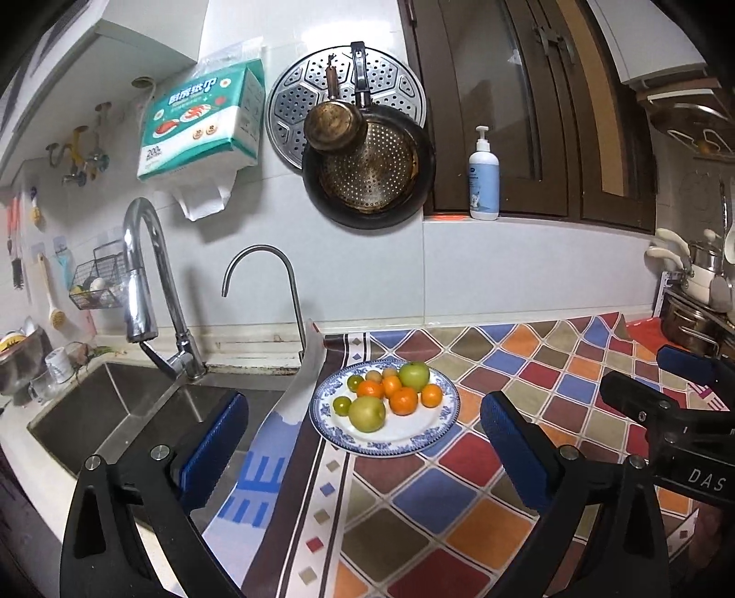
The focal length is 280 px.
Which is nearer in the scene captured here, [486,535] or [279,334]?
[486,535]

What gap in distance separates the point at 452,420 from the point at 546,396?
17.7cm

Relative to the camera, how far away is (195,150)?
1.104 ft

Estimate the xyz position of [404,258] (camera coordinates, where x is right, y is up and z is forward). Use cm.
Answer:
(7.4, 10.1, 51.8)

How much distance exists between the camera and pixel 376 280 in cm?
53.8

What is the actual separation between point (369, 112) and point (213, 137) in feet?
0.829

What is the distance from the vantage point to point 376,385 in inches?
16.05

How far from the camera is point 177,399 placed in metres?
0.466

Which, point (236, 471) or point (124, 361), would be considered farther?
point (124, 361)

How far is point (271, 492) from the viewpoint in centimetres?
27.9

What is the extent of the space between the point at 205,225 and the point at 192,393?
1.152 ft

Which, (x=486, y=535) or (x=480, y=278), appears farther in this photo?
(x=480, y=278)

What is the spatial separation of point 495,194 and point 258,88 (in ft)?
1.630

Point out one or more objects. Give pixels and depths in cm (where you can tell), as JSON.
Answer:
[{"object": "blue-and-white plate", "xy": [415, 449], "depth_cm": 31.0}, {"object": "steel sink", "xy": [115, 405]}, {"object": "thin faucet", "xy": [293, 289], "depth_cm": 45.1}, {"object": "wire basket", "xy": [98, 283]}]

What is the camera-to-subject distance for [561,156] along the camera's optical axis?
18.17 inches

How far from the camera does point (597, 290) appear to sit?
50.6 cm

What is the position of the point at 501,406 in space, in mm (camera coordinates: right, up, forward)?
(52, -35, 93)

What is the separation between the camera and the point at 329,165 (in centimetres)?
41.8
